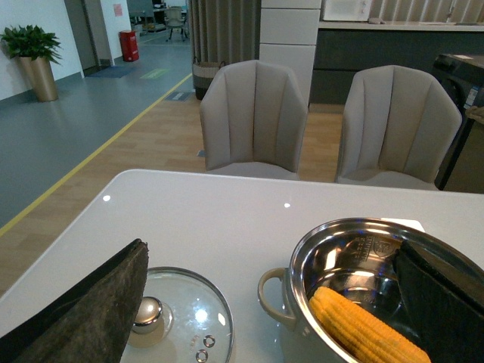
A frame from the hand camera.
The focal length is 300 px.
The along-axis distance from the fingertips to the pot at (345, 256) works out to 9.8 inches.
From the fingertips, the distance to the corn comes to 11.0 inches.
The end-effector-frame vertical offset from the gripper line to the pot at (345, 256) comes out to 9.3 inches down.
The horizontal offset in the image from the tool tip to the pot at (345, 256) is 5.6 inches to the right.
